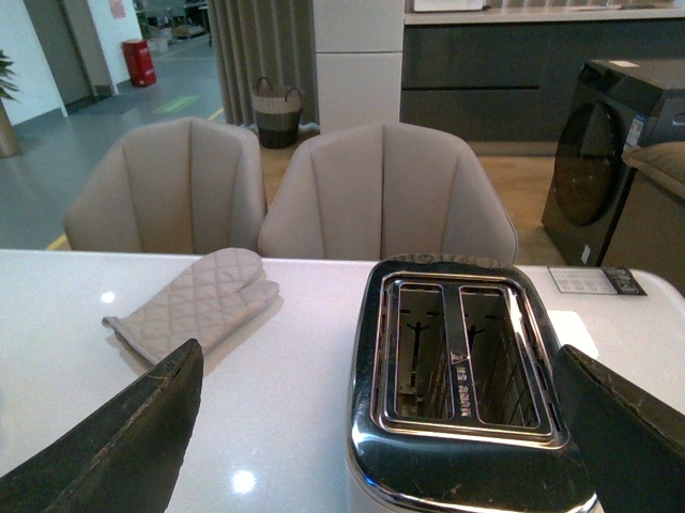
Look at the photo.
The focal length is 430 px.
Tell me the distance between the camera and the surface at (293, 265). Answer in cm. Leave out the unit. 76.7
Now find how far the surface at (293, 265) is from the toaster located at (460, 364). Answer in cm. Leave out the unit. 49.6
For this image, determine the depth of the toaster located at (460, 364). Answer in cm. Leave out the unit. 30.6
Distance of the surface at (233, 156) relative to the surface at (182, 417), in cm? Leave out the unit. 87.8
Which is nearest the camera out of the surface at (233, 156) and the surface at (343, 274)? surface at (343, 274)
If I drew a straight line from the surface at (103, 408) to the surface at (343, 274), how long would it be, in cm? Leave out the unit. 66.9
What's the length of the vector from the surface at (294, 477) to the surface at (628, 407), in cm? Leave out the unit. 41.9
